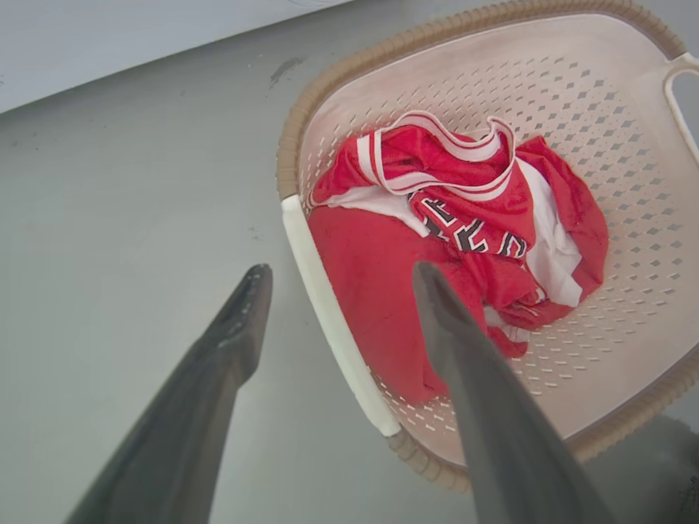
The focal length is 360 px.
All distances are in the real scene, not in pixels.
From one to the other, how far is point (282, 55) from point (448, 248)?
258 mm

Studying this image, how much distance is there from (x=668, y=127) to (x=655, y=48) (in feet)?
0.212

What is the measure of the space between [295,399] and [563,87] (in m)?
0.356

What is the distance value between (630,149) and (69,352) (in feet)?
1.722

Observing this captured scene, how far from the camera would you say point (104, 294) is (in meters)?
0.313

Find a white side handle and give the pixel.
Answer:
(331,327)

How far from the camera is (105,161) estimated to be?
0.325m

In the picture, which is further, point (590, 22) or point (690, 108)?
point (690, 108)

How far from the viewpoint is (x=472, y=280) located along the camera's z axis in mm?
296

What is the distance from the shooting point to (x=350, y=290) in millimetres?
289

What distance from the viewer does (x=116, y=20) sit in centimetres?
24.3

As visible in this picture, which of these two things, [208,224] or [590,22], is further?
[208,224]

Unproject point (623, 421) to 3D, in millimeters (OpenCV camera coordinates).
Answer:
(161, 94, 203)

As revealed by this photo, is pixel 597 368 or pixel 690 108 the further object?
pixel 690 108

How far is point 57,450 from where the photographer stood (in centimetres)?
28.9

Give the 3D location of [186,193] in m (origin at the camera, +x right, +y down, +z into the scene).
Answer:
(-0.153, -0.065, 0.332)

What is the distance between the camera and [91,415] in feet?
0.973

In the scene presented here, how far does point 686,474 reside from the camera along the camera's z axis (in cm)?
36.7
